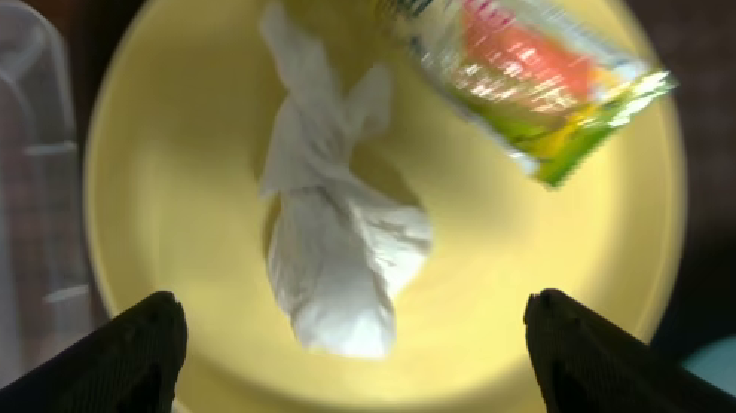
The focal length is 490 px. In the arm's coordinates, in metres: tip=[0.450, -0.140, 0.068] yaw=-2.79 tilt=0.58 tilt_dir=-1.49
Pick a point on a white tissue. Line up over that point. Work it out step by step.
White tissue: pixel (351, 242)
Going straight down, the gripper lands at: (318, 271)
Offset right in the picture ~ 0.010 m
Offset up in the picture ~ 0.008 m
Picture right, in the arm's axes = (cos(yaw), sin(yaw)) = (cos(-2.79), sin(-2.79)) = (-0.939, -0.344)
Picture up, in the arm's axes = (-sin(yaw), cos(yaw)) = (0.344, -0.939)
Move = offset right * picture right + offset up * picture up = 0.010 * (-0.939, -0.344) + 0.008 * (0.344, -0.939) = (-0.007, -0.011) m
Goal = tip + move = (0.450, -0.140) + (-0.007, -0.011) = (0.443, -0.151) m
Distance to move = sqrt((-0.007)**2 + (-0.011)**2) = 0.013 m
Lined up before the move (within 0.02 m)? 0.013 < 0.02, so yes
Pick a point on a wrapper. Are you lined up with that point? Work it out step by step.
Wrapper: pixel (546, 83)
Going straight down, the gripper lands at: (318, 271)
Offset right in the picture ~ 0.075 m
Offset up in the picture ~ 0.061 m
Picture right, in the arm's axes = (cos(yaw), sin(yaw)) = (cos(-2.79), sin(-2.79)) = (-0.939, -0.344)
Picture up, in the arm's axes = (-sin(yaw), cos(yaw)) = (0.344, -0.939)
Move = offset right * picture right + offset up * picture up = 0.075 * (-0.939, -0.344) + 0.061 * (0.344, -0.939) = (-0.049, -0.083) m
Goal = tip + move = (0.450, -0.140) + (-0.049, -0.083) = (0.401, -0.223) m
Distance to move = sqrt((-0.049)**2 + (-0.083)**2) = 0.096 m
Lined up (within 0.02 m)? 0.096 >= 0.02, so no
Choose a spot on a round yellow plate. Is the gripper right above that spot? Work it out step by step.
Round yellow plate: pixel (585, 239)
Going straight down, the gripper lands at: (318, 271)
Offset right in the picture ~ 0.095 m
Offset up in the picture ~ 0.008 m
Picture right, in the arm's axes = (cos(yaw), sin(yaw)) = (cos(-2.79), sin(-2.79)) = (-0.939, -0.344)
Picture up, in the arm's axes = (-sin(yaw), cos(yaw)) = (0.344, -0.939)
Move = offset right * picture right + offset up * picture up = 0.095 * (-0.939, -0.344) + 0.008 * (0.344, -0.939) = (-0.086, -0.040) m
Goal = tip + move = (0.450, -0.140) + (-0.086, -0.040) = (0.364, -0.180) m
Distance to move = sqrt((-0.086)**2 + (-0.040)**2) = 0.095 m
Lined up (within 0.02 m)? 0.095 >= 0.02, so no
